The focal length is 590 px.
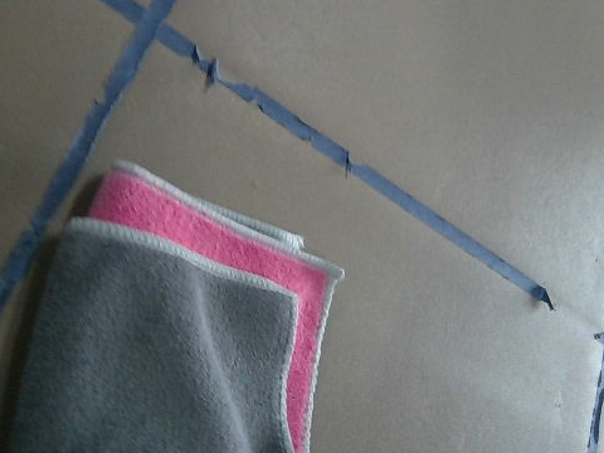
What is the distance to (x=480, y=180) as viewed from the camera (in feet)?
1.281

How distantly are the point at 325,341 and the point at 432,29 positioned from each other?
21.6 centimetres

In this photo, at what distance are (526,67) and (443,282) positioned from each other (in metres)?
0.186

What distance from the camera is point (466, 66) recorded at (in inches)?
15.58

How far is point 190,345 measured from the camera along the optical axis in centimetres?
25.7

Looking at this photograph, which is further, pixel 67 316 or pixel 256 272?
pixel 256 272

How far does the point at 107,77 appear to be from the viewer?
0.864 feet

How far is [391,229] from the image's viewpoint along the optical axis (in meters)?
0.345

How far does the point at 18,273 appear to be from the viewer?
23.5 centimetres

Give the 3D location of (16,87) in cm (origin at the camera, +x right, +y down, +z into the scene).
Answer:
(-11.9, -5.8, 24.2)

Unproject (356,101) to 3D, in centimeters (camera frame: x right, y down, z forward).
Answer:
(3.2, -7.4, 34.1)

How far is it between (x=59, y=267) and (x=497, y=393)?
27.7 centimetres

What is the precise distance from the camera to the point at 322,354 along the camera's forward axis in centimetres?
31.2

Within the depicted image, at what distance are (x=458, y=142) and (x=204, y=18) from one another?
18.4 centimetres

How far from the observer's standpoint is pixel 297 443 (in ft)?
0.963

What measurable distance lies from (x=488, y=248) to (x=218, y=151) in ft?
0.651

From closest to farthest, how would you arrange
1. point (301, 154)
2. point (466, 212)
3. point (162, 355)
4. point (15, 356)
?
1. point (15, 356)
2. point (162, 355)
3. point (301, 154)
4. point (466, 212)

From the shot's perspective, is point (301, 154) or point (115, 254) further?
point (301, 154)

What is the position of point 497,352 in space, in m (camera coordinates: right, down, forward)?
(0.126, 0.081, 0.381)

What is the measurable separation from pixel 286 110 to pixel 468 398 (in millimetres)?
207

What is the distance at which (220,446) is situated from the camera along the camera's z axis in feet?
0.856

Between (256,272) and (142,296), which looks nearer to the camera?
(142,296)

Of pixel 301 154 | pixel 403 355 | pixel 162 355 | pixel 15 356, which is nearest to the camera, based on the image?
pixel 15 356
